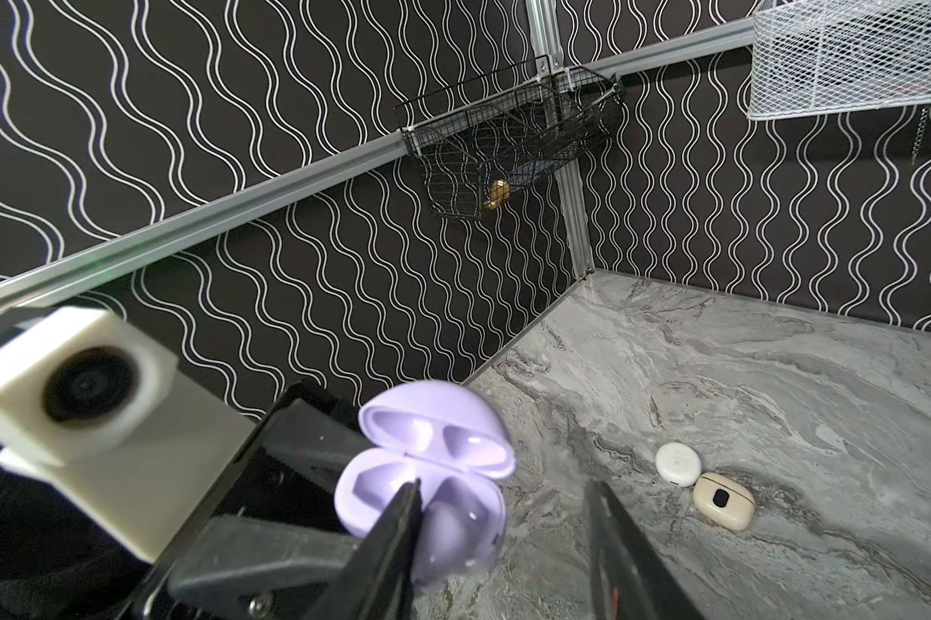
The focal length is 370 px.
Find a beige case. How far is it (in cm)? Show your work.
Position in the image: (724, 500)
Edge pixels: (714, 520), (734, 481)
Size in pixels = √((734 - 714)² + (520 - 481)²) = 44 px
Physical size ≈ 4.4 cm
Depth = focal length · physical size / size in pixels = 370 · 4.4 / 44 = 37.0 cm
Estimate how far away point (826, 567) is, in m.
0.33
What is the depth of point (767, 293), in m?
0.65
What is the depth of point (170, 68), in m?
0.37
